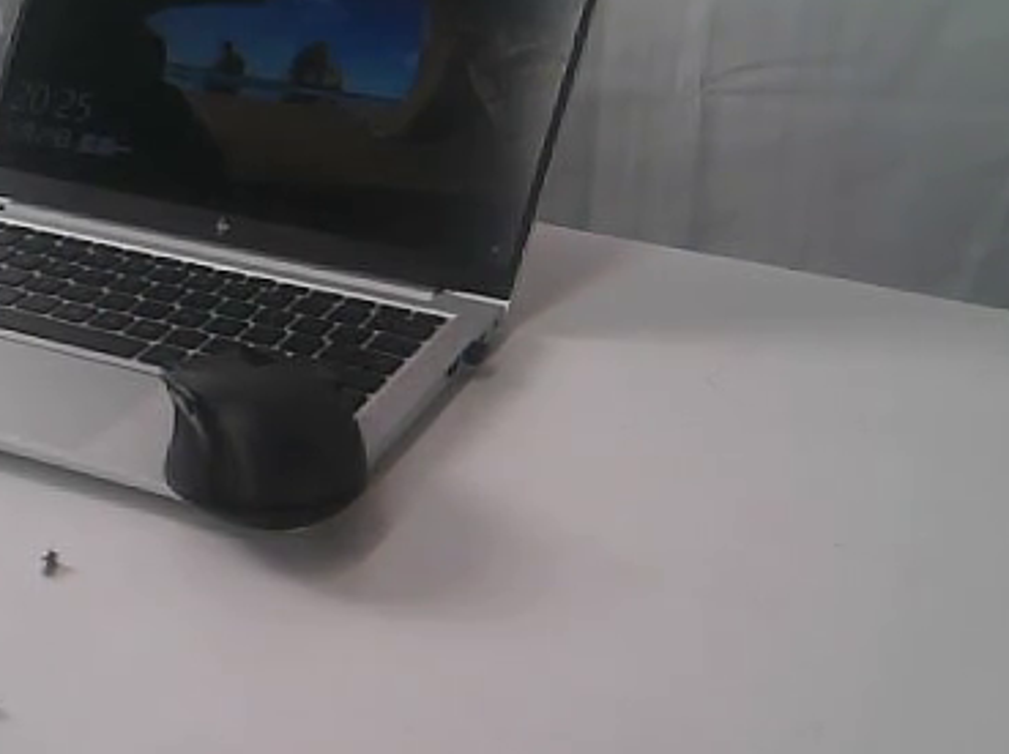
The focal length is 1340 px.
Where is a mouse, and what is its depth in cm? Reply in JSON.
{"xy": [263, 441], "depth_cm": 44.1}
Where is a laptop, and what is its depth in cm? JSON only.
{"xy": [217, 222], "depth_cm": 64.7}
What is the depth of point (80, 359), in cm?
55.3
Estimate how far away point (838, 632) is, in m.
0.434
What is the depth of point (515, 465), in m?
0.516
